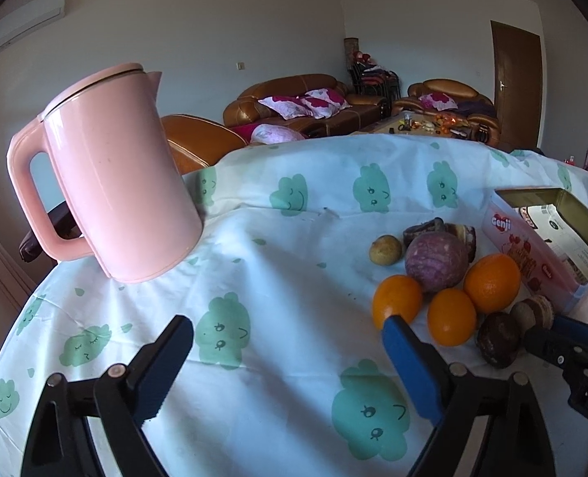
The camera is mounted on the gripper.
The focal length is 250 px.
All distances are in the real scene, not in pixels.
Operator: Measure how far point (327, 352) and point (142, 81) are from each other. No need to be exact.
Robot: 11 inches
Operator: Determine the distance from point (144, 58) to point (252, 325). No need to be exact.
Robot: 97 inches
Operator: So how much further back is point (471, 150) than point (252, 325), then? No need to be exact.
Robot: 3 inches
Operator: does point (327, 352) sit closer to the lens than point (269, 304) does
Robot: yes
